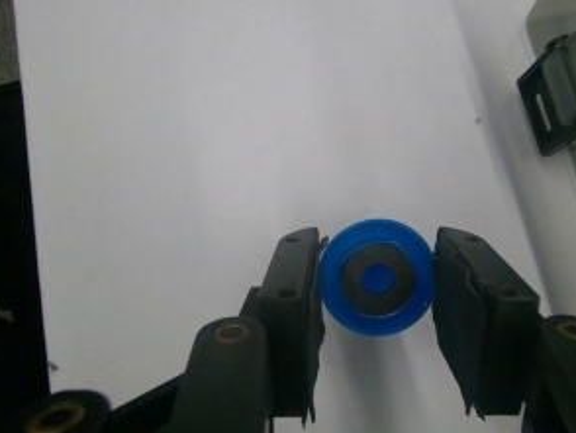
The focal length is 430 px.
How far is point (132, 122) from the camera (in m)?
0.145
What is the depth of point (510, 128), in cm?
14.2
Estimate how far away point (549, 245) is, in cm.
13.5
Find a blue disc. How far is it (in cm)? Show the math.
Position in the image: (365, 234)
Edges: (377, 220), (377, 336)
Apparent size = 336 - 220 = 116 px
Actual size: about 2.4 cm
Distance = focal length * actual size / apparent size = 430 * 2.4 / 116 = 8.9 cm
